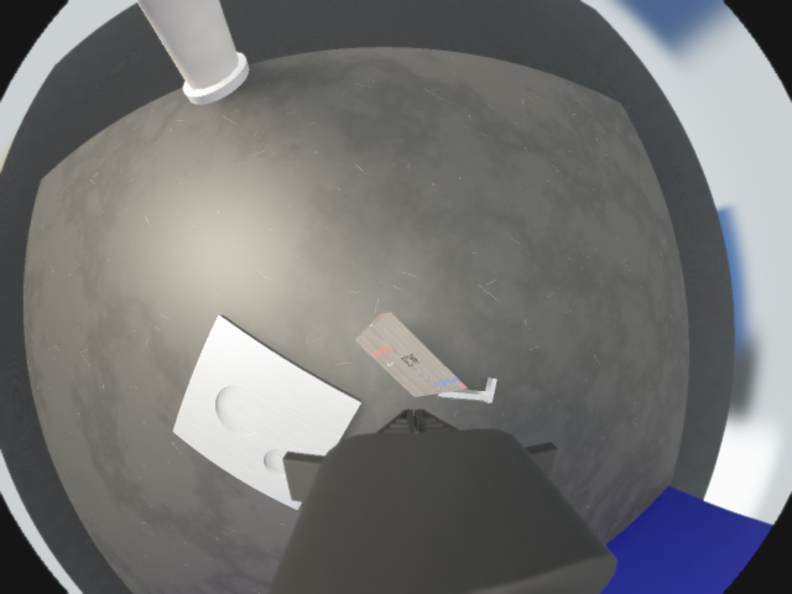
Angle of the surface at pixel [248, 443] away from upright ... 90°
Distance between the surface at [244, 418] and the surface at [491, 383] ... 23 centimetres
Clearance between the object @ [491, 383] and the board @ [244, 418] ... 7 centimetres
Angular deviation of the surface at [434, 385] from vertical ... 25°
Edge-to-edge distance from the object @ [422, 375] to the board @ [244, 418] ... 3 centimetres
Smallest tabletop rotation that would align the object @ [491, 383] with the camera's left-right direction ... 11°
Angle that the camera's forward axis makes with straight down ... 10°
